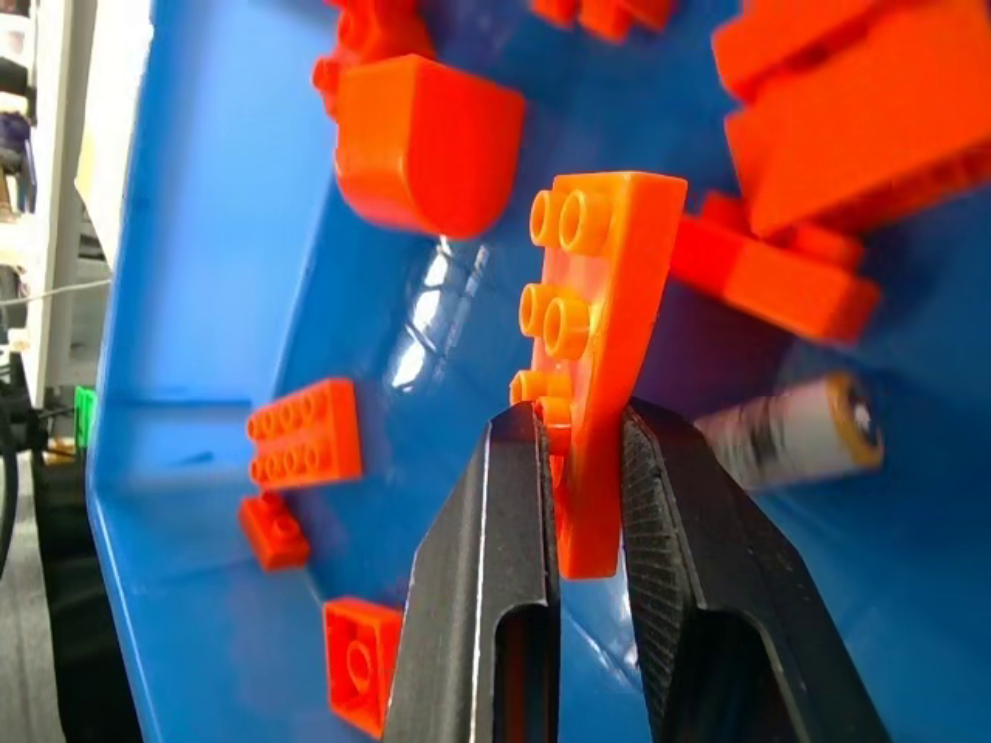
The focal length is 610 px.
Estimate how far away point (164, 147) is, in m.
0.180
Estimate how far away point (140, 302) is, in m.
0.202
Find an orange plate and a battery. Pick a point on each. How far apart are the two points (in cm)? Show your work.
Orange plate: pixel (601, 347), depth ≈ 8.9 cm
Battery: pixel (790, 427), depth ≈ 9.2 cm
Offset across the image ≈ 3.2 cm
Depth offset = 9.2 − 8.9 = 0.3 cm
Straight-line distance = √(offset across the image² + depth offset²) = √(3.2² + 0.3²) = 3.2 cm
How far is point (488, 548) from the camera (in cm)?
6.4
